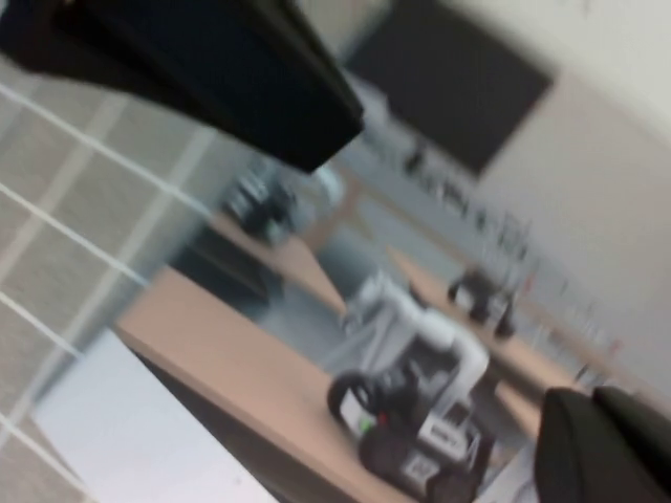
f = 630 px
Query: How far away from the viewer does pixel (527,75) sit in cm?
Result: 29.2
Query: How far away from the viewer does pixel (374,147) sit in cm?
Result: 29.6
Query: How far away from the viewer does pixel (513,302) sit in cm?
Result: 27.3
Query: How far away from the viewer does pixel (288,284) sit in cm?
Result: 28.5
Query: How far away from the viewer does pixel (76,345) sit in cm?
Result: 30.5
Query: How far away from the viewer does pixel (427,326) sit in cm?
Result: 27.0
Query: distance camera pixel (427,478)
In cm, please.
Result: 25.5
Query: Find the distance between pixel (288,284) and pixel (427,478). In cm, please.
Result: 10.0
